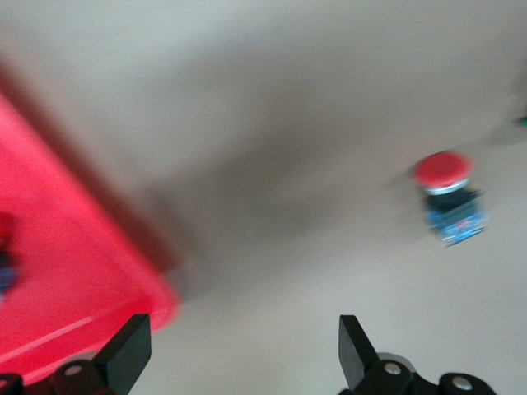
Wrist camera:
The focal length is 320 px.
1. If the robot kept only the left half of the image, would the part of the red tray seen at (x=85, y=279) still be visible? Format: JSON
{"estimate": "yes"}
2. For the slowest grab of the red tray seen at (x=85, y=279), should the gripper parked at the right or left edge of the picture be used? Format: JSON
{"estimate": "right"}
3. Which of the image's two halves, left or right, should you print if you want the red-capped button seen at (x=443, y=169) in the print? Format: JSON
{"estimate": "right"}
